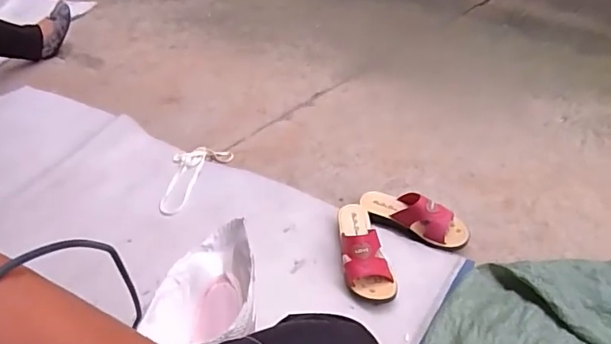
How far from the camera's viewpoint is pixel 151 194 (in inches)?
46.56

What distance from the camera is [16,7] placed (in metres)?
2.244

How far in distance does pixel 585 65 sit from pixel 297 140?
91.7 centimetres

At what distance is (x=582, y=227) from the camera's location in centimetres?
95.2

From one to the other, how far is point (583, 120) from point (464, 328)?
2.417ft

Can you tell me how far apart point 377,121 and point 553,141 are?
443mm

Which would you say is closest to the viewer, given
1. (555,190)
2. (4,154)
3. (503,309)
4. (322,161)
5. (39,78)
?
(503,309)

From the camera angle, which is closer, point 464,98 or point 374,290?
point 374,290

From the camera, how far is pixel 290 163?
1.205 meters

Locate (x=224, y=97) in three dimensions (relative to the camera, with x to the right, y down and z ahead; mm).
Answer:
(-250, -228, 1472)

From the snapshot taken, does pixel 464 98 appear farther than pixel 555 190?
Yes

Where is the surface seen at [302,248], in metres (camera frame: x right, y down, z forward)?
(-0.006, 0.157, 0.983)

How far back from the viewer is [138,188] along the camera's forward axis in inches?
47.81

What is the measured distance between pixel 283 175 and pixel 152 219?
325 mm

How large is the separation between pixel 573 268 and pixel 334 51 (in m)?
1.075

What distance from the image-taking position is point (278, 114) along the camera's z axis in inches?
54.44

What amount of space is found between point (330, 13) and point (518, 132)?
1.027 metres

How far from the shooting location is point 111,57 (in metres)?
1.750

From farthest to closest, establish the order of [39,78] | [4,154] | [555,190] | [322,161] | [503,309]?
[39,78] > [4,154] > [322,161] > [555,190] > [503,309]

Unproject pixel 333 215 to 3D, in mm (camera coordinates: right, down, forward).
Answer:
(60, 92, 1016)

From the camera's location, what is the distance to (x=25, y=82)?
171.3 cm

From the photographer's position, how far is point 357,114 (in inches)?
53.04

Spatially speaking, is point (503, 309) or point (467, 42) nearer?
point (503, 309)
